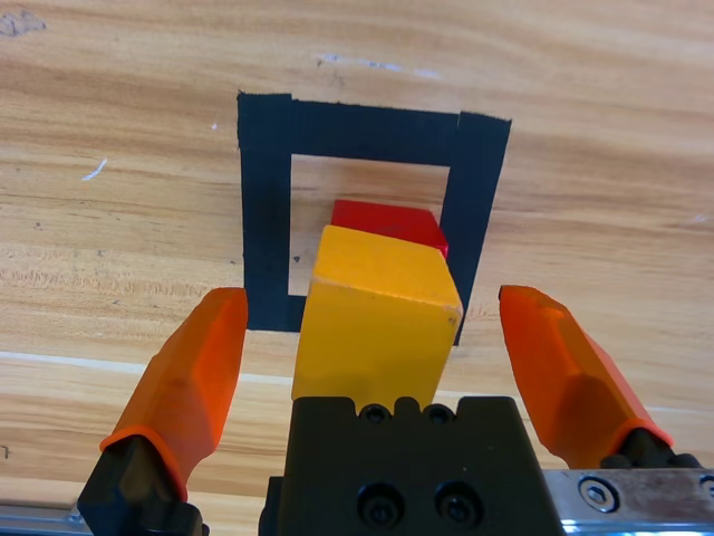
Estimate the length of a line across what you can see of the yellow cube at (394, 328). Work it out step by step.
Physical span ≈ 3.8 cm
Edges: (305, 310), (453, 340)
Span in pixels = sqrt((453 - 305)^2 + (340 - 310)^2) = 151 px
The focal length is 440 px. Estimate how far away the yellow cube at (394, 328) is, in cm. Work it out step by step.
Distance = focal length * physical span / span in pixels = 440 * 3.8 / 151 = 11.1 cm
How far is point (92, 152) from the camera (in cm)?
17.1
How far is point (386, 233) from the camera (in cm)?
15.1
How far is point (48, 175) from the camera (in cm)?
17.6
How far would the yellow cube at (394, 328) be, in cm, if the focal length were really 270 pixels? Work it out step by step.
Distance = focal length * physical span / span in pixels = 270 * 3.8 / 151 = 6.8 cm
